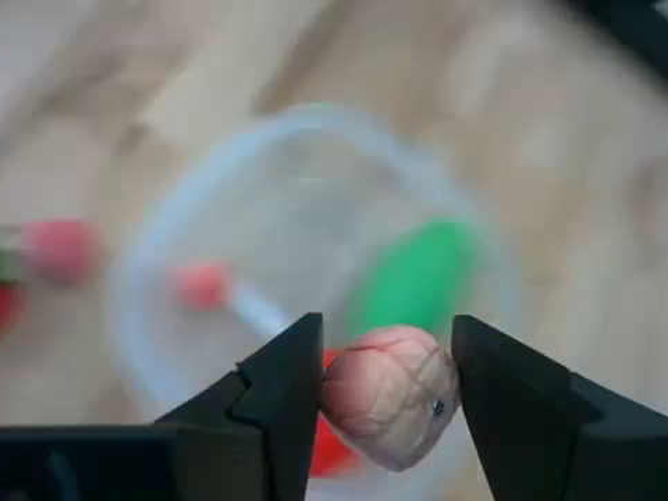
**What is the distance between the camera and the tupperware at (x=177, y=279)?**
22.0 centimeters

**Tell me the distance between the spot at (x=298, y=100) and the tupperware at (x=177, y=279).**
12.6 centimeters

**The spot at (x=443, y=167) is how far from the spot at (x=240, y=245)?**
14.0 centimeters

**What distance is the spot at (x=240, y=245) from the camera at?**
23.2 centimeters

